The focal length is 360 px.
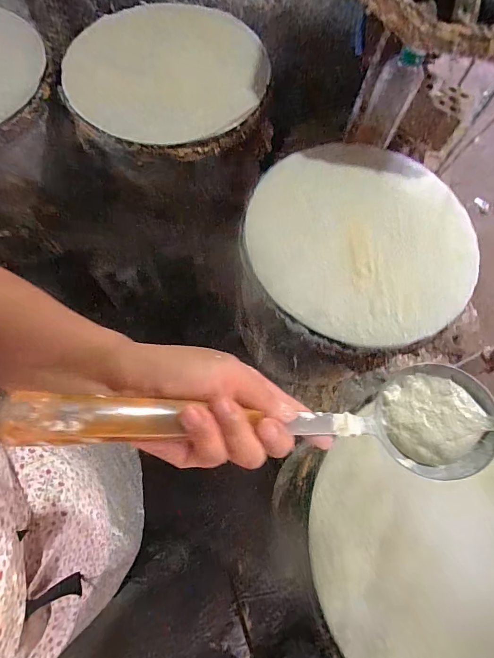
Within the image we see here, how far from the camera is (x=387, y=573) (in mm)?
425

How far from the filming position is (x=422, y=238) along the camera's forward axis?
592 millimetres

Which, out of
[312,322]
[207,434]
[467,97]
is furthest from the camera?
[467,97]

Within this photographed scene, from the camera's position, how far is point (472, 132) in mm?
1019

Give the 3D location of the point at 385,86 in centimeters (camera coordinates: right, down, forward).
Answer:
(28.3, -49.7, 74.5)

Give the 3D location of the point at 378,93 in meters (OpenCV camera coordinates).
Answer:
(0.276, -0.497, 0.766)

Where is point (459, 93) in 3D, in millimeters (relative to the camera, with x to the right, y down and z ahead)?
(477, -531, 817)

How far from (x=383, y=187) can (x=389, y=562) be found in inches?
21.50

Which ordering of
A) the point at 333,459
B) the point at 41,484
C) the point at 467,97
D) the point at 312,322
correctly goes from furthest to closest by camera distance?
the point at 467,97 → the point at 312,322 → the point at 333,459 → the point at 41,484

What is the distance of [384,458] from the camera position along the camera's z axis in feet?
1.491

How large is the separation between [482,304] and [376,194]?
129.2cm

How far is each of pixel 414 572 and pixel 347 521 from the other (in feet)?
0.292

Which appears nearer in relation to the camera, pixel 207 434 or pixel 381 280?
pixel 207 434

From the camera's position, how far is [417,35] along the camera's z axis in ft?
1.635

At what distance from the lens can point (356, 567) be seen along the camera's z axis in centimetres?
43.2

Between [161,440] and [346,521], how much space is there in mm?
339

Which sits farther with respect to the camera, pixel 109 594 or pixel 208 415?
pixel 109 594

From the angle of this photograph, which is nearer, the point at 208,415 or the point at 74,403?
the point at 74,403

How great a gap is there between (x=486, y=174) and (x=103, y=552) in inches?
100.32

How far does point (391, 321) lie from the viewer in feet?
1.806

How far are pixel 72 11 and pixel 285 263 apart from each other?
95.5 cm

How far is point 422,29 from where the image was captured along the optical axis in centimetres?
49.0

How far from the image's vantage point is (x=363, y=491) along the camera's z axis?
45.5cm
